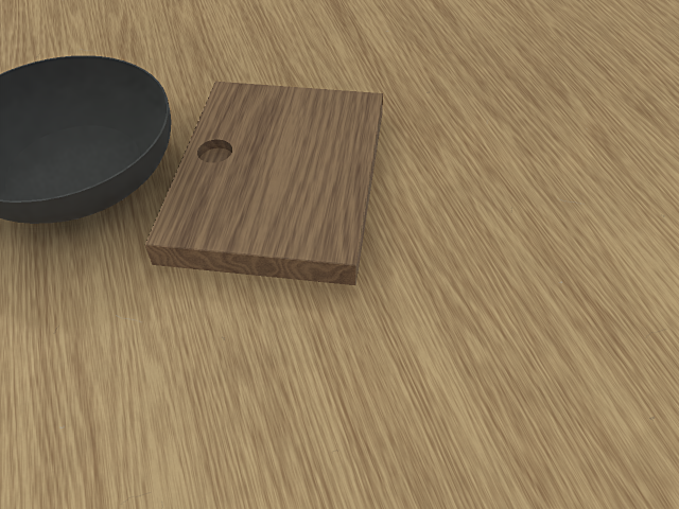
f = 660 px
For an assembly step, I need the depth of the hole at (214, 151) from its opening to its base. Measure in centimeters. 0.7
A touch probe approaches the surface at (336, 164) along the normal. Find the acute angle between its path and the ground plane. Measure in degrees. 90
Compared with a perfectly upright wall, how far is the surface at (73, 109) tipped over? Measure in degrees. 52
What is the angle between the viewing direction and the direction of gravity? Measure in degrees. 40
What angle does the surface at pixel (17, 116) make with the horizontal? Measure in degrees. 47
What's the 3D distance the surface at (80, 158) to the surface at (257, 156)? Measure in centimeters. 11.5
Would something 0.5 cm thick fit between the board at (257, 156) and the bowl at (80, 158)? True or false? true
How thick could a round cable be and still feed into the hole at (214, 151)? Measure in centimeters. 2.1
